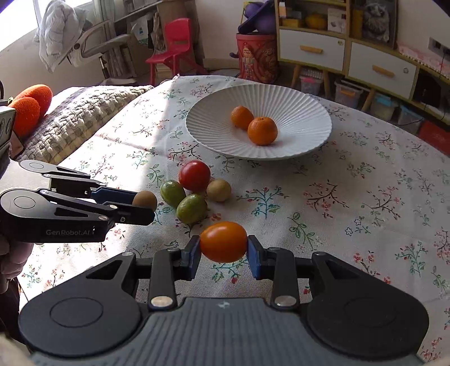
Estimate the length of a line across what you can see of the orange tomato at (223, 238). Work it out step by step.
Real size ≈ 2.8 cm
Edge pixels: (223, 221), (223, 262)
Size in pixels = 262 − 221 = 41 px
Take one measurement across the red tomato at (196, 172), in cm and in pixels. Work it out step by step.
Real size ≈ 3.7 cm
Edge pixels: (188, 190), (202, 161)
Size in pixels = √((202 − 188)² + (190 − 161)²) = 32 px
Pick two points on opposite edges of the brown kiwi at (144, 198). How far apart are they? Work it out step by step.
Real size ≈ 2.3 cm
Edge pixels: (134, 196), (157, 202)
Size in pixels = √((157 − 134)² + (202 − 196)²) = 24 px
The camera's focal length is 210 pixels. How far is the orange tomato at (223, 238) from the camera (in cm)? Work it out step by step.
Distance from the camera = focal length × real size / size in pixels = 210 × 2.8 / 41 = 14.3 cm
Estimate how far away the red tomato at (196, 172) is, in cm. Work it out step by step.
Distance from the camera = focal length × real size / size in pixels = 210 × 3.7 / 32 = 24.3 cm
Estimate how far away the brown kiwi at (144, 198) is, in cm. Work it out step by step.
Distance from the camera = focal length × real size / size in pixels = 210 × 2.3 / 24 = 20.1 cm
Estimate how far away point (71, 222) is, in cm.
10.6
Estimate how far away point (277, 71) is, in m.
1.158
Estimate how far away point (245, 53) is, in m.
1.066
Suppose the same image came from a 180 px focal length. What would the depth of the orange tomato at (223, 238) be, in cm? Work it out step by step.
Distance from the camera = focal length × real size / size in pixels = 180 × 2.8 / 41 = 12.3 cm
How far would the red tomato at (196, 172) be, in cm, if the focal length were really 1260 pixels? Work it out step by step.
Distance from the camera = focal length × real size / size in pixels = 1260 × 3.7 / 32 = 145.7 cm
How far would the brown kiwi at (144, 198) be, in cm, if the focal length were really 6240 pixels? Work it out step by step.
Distance from the camera = focal length × real size / size in pixels = 6240 × 2.3 / 24 = 598.0 cm
